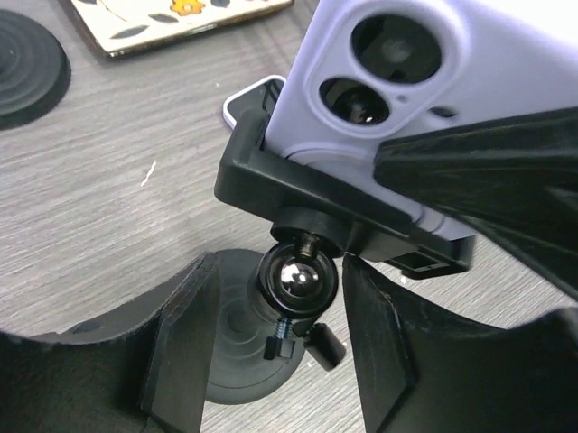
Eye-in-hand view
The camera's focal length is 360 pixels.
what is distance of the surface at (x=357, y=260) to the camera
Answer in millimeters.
132mm
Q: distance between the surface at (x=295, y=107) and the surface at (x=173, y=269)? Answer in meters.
0.216m
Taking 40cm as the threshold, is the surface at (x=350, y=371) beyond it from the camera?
No
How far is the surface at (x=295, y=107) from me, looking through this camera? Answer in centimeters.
8.9cm
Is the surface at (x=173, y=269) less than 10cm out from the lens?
No
